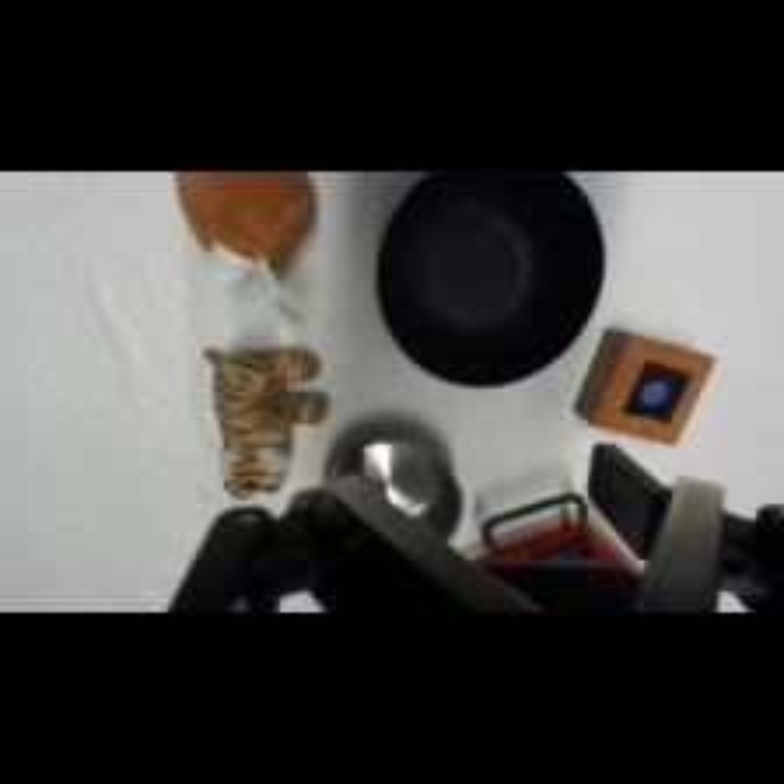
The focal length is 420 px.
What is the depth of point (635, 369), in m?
0.39
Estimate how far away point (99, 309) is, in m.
0.37
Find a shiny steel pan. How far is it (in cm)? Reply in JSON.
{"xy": [393, 481], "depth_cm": 43.5}
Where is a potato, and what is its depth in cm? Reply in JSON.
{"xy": [246, 211], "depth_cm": 28.6}
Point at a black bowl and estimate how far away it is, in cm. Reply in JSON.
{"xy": [491, 274], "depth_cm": 37.9}
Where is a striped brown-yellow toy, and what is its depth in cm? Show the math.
Position in the image: (264, 414)
Opposite edges: (220, 426), (327, 412)
Size in pixels = √((327 - 220)² + (426 - 412)²) = 108 px
Physical size ≈ 9.4 cm
Depth = focal length × physical size / size in pixels = 420 × 9.4 / 108 = 36.6 cm
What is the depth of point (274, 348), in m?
0.39
